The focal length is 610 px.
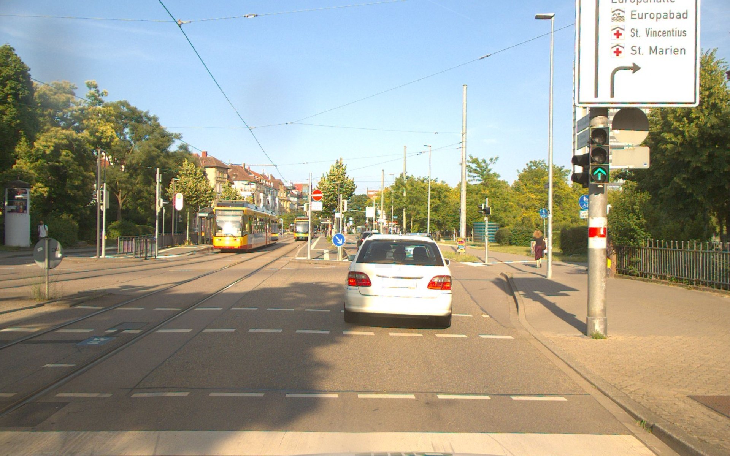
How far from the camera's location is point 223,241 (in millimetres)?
40396

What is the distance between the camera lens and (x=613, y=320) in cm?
1083

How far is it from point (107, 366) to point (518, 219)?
227ft

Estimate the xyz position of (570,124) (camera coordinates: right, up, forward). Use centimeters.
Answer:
(306, 147, 941)

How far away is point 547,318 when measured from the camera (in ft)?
37.8

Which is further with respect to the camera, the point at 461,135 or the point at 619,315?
the point at 461,135

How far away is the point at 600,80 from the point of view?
923cm

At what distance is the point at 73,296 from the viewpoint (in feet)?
41.7

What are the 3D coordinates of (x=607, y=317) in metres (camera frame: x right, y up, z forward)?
(4.29, -1.62, 11.16)

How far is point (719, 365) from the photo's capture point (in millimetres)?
7079

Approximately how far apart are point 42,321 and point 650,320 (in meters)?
10.2

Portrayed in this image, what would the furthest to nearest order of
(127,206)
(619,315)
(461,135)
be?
(127,206), (461,135), (619,315)

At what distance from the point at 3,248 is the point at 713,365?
39.4 metres

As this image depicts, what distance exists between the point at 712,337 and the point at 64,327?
9703mm

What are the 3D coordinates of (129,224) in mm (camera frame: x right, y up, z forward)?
(-24989, 0, 63429)

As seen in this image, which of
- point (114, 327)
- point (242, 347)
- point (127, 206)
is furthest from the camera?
point (127, 206)

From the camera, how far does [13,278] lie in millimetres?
17864

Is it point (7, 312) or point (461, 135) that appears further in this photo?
point (461, 135)

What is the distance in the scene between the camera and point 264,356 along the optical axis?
7.32 meters

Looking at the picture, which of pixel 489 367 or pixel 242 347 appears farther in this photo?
pixel 242 347

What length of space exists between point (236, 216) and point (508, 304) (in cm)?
2975

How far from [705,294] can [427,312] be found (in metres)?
9.18

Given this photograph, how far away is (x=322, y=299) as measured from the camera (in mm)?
13999
